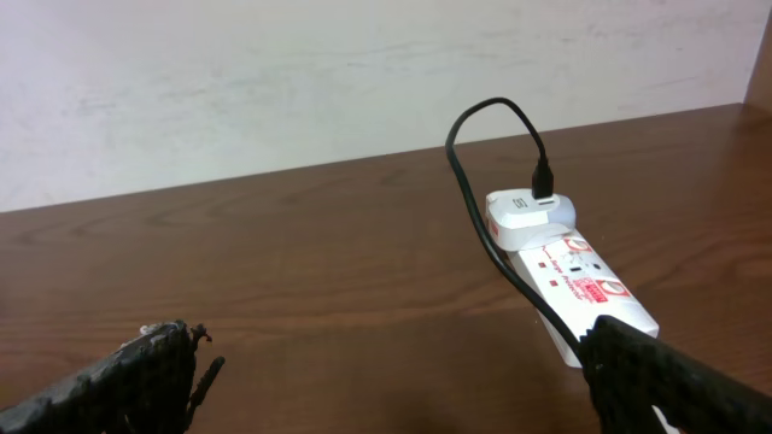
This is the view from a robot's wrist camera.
- What's the depth of the white adapter at (528, 222) in this frame? Tell me briefly.
- Roughly 0.325 metres from the viewpoint.
- will need to grip the white adapter at (528, 222), how wide is it
Tell me briefly.
- Around 0.050 metres, I'd say.
- Tell me how long the white adapter at (528, 222) is, end to end. Answer in a sentence.
- My estimate is 0.073 metres.
